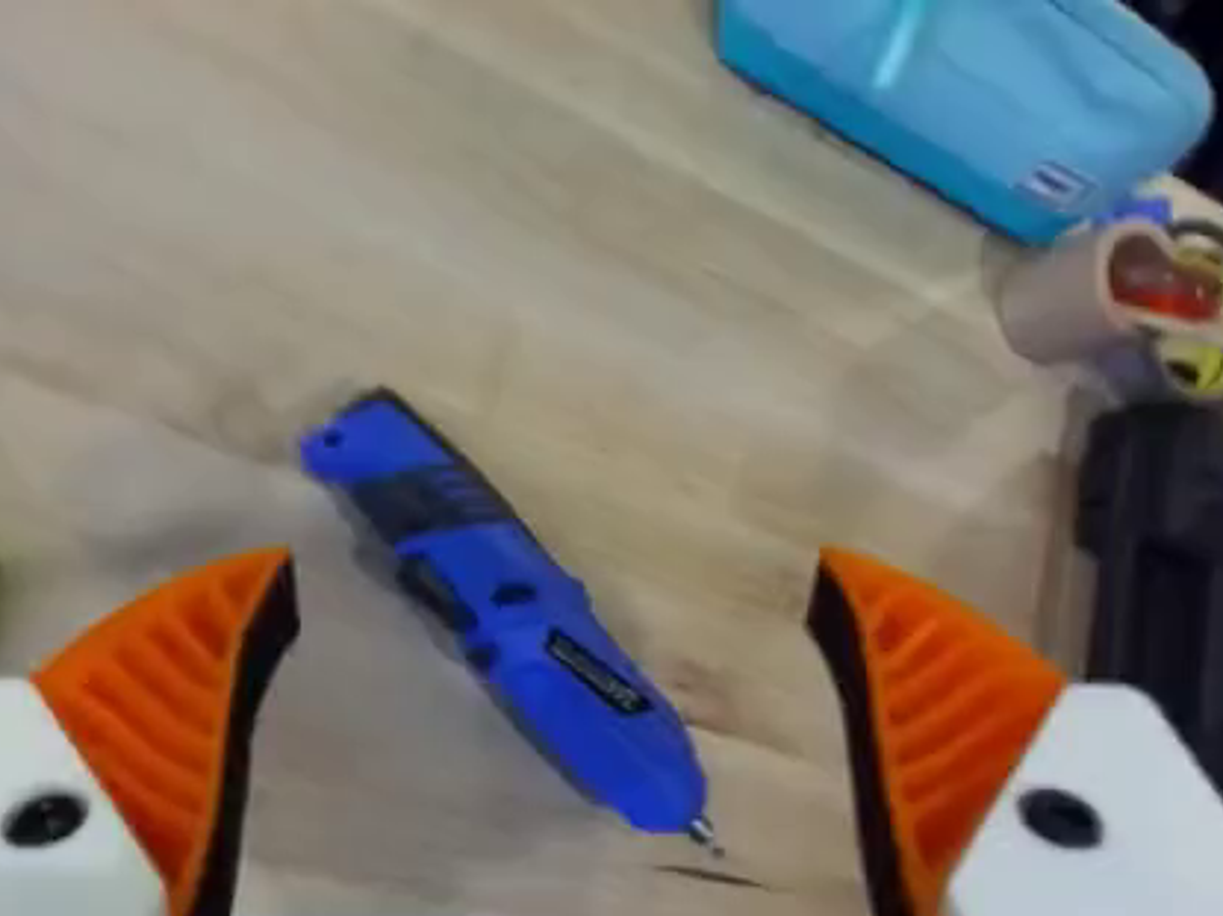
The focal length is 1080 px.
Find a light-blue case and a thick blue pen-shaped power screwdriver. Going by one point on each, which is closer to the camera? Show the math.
Light-blue case: at (1027, 101), depth: about 45.9 cm
Thick blue pen-shaped power screwdriver: at (475, 569), depth: about 38.3 cm
Depths: 38.3 < 45.9
Closer: thick blue pen-shaped power screwdriver
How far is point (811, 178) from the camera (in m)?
0.495
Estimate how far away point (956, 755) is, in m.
0.148
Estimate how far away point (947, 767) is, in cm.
14.6
